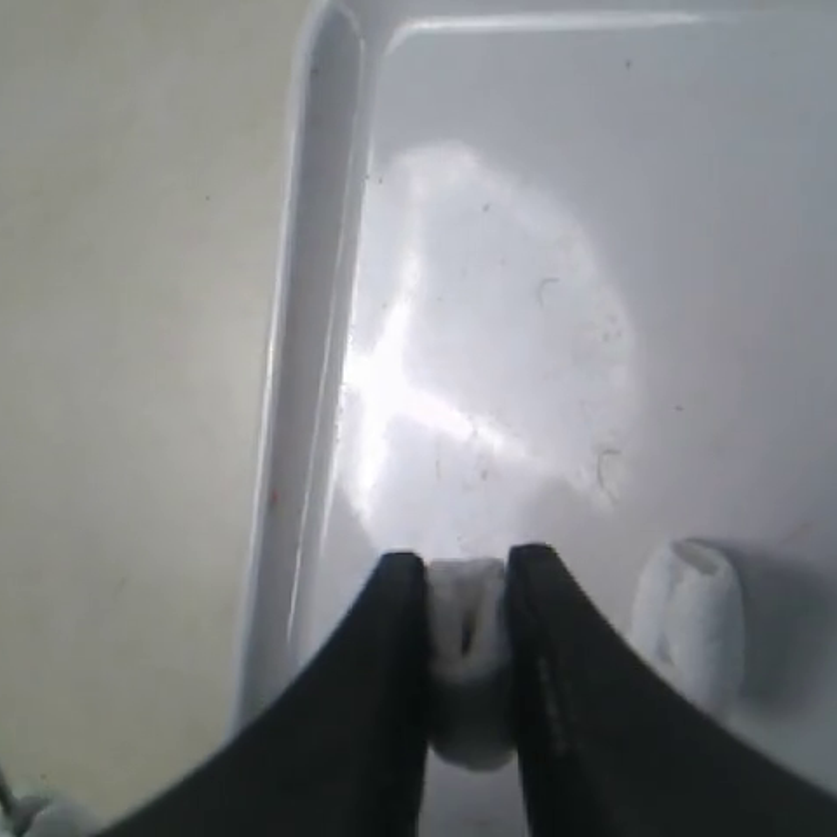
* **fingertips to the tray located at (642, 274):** 7.7 centimeters
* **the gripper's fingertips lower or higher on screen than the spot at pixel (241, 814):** higher
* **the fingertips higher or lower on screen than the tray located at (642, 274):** lower
